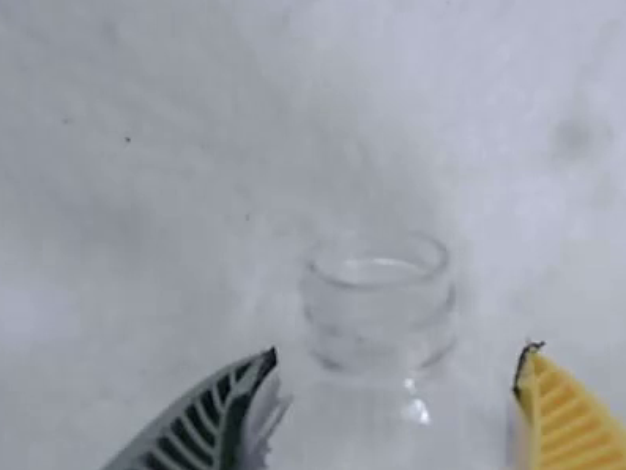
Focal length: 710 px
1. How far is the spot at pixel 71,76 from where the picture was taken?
About 14.5 centimetres from the camera.
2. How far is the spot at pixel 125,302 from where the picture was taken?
About 14.9 centimetres from the camera.
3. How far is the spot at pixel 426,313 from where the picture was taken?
About 14.8 centimetres from the camera.
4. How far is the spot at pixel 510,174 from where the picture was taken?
About 14.7 centimetres from the camera.
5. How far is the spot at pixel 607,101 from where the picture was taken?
About 14.6 centimetres from the camera.
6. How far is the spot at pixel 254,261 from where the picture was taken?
About 14.8 centimetres from the camera.
